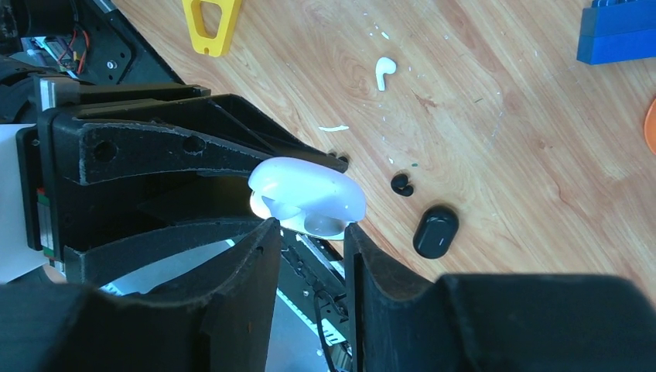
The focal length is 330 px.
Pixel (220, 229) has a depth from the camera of six inches.
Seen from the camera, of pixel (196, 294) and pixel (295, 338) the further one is pixel (295, 338).
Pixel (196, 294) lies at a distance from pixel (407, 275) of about two inches.
